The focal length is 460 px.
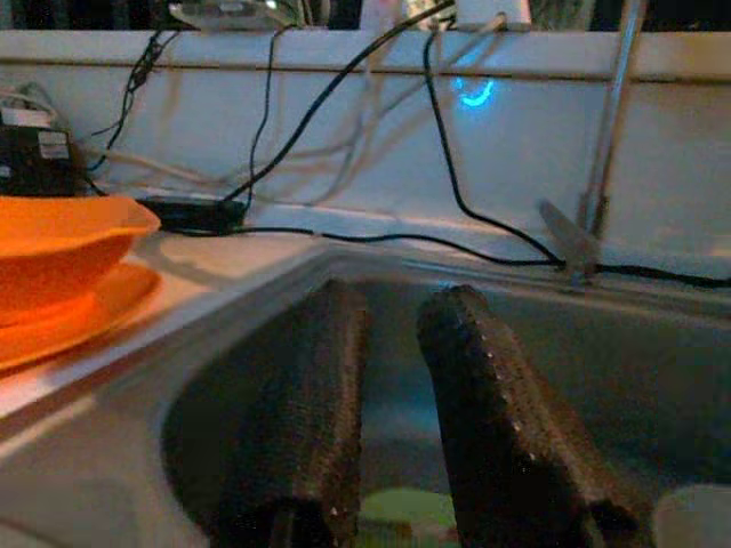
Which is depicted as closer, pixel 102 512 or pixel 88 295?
pixel 102 512

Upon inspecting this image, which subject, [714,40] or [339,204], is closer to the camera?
[714,40]

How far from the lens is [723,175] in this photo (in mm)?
432

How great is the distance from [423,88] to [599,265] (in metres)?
0.27

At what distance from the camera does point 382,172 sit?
1.731 ft

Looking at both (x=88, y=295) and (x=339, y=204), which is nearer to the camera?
(x=88, y=295)

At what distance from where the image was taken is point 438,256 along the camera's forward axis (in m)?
0.51

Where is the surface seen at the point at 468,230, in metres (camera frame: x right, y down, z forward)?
(0.114, -0.041, 0.507)

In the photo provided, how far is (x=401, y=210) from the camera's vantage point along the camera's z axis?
1.752ft

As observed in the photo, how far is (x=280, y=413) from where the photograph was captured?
6.2 cm

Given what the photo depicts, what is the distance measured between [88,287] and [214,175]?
13.23 inches

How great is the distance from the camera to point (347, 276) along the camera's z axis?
1.440 feet

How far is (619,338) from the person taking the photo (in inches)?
15.86

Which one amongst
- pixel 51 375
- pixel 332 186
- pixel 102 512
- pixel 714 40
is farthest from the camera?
pixel 332 186

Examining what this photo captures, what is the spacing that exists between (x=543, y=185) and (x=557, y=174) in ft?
0.06

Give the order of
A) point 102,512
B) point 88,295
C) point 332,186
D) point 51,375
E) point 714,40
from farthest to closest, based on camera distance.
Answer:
point 332,186
point 714,40
point 88,295
point 51,375
point 102,512

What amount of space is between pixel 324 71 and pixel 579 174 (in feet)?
0.98

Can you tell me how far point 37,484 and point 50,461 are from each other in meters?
0.01

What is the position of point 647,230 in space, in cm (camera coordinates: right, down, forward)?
(29.1, -3.9, 46.9)

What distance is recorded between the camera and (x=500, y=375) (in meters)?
0.07

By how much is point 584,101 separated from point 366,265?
266 millimetres

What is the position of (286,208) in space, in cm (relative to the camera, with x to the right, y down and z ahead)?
(-10.0, -7.4, 57.2)

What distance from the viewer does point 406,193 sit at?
0.53 m
